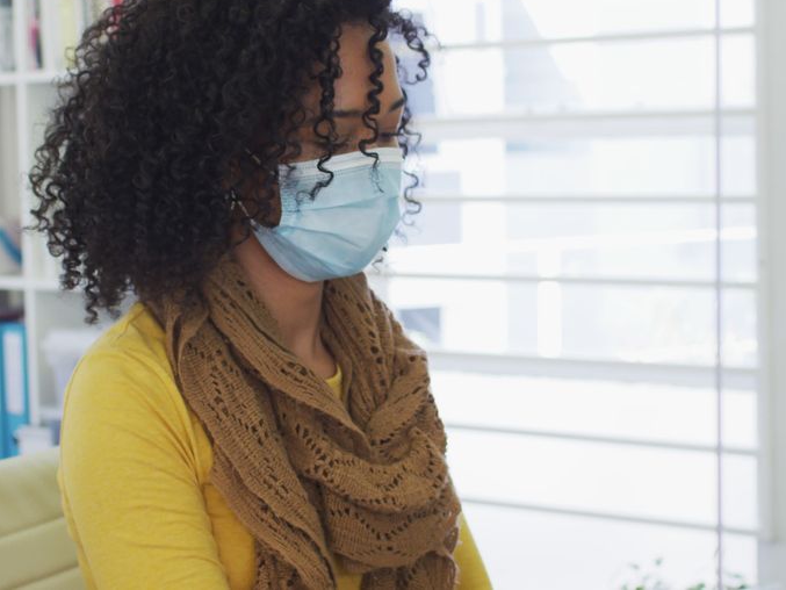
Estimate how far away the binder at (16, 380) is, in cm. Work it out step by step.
Opposite edges: (11, 321), (17, 454)
Physical size ≈ 30.0 cm
Apparent size = √((17 − 11)² + (454 − 321)²) = 133 px
Focal length ≈ 1220 px
Distance from the camera = focal length × physical size ÷ apparent size = 1220 × 30.0 ÷ 133 = 275.2 cm
